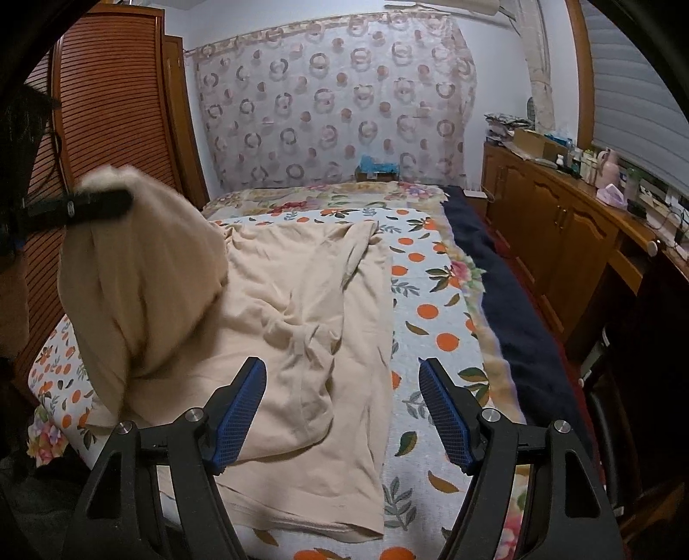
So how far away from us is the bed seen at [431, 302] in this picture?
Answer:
around 8 inches
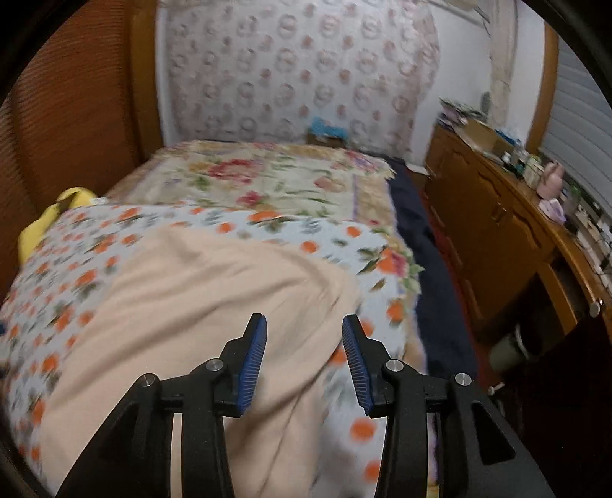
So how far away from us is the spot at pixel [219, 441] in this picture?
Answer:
around 2 inches
